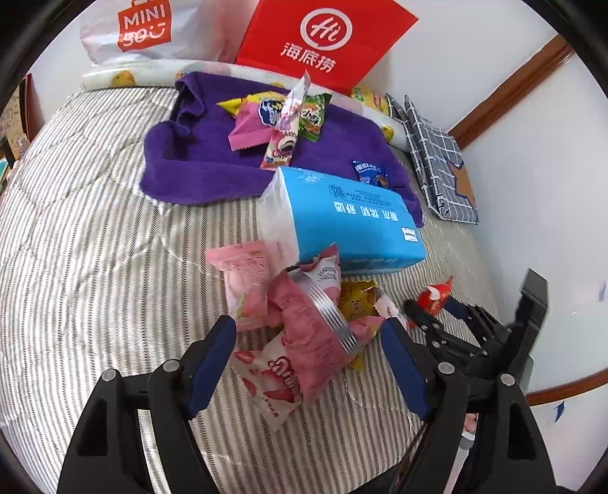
Input: What distance separates the point at column 233, row 420 from the camera (cm)? Round it. Answer in JSON.
Output: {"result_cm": 13}
Input: Please report the distance between the lens and the point at column 266, row 246. Report lengths in cm. Round it. Answer in JSON.
Output: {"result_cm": 20}
Input: Tell me the distance from the viewpoint to the point at column 422, row 201. Report lengths in cm. Round it. Answer in JSON.
Output: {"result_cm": 41}
Input: How far back is the point at column 291, row 73 relative to the point at column 214, row 364, as seen by the camera (cm)? Round it. Answer in JSON.
Output: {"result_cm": 23}
